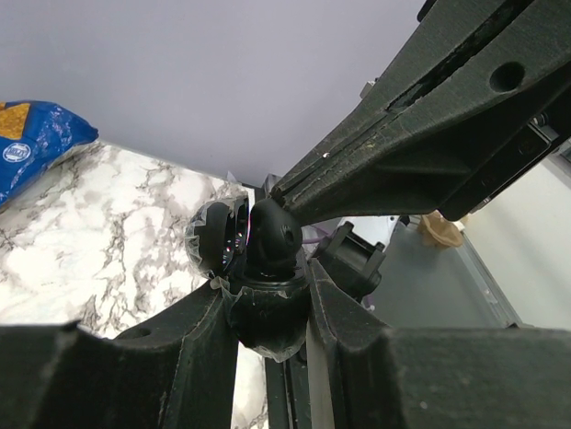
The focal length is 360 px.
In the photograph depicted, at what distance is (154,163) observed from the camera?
62.6 centimetres

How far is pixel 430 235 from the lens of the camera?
82.2cm

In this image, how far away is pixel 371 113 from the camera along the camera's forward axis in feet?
0.375

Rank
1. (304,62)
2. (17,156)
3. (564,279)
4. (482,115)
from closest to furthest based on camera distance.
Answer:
1. (482,115)
2. (17,156)
3. (304,62)
4. (564,279)

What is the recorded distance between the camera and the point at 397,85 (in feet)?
0.374

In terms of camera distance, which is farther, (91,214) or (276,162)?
(276,162)

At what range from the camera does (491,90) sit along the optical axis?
104 millimetres

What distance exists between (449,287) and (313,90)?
0.488 metres

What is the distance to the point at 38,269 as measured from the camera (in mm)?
400

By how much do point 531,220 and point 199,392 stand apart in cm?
200.5

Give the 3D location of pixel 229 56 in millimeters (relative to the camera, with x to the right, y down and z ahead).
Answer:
(-90, -253, 582)

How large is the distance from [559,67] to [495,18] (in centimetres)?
2.4

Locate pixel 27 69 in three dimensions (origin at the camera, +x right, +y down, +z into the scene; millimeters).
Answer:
(-403, -226, 564)

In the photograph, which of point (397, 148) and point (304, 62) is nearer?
point (397, 148)

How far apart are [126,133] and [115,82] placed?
92mm

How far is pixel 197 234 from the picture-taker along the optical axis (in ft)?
0.318

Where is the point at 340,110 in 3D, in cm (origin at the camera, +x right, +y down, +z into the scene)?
(10.2, -19.1, 66.7)

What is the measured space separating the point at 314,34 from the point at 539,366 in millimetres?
619

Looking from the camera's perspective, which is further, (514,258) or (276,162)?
(514,258)

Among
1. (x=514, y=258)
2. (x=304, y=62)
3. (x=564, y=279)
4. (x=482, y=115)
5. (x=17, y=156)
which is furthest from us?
(x=514, y=258)

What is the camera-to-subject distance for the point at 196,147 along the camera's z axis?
2.241ft

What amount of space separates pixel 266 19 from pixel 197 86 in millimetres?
154

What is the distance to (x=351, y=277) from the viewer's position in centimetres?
43.5
